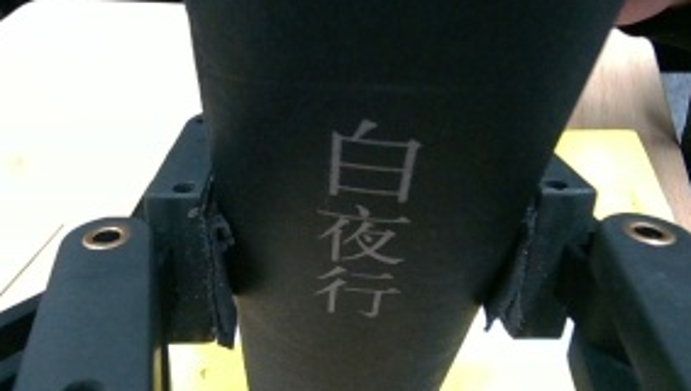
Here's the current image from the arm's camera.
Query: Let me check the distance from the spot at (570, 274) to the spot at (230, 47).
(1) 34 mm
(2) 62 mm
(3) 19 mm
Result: (2)
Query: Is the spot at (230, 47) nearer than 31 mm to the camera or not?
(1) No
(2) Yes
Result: (1)
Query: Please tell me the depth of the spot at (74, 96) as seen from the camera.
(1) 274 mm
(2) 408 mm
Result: (2)
